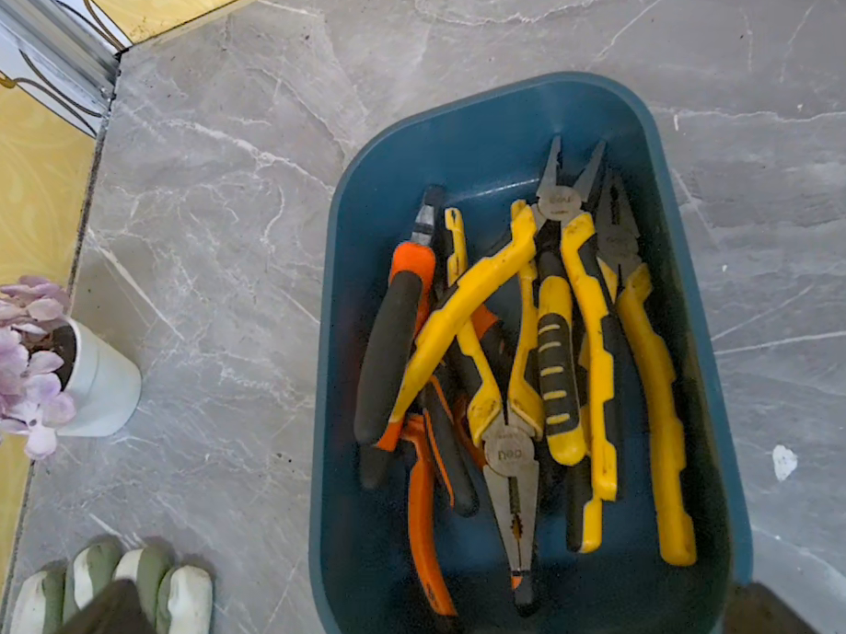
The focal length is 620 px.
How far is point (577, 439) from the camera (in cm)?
23.5
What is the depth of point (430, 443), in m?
0.28
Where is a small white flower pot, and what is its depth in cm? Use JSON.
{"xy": [108, 378], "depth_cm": 38.6}
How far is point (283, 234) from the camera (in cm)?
42.3
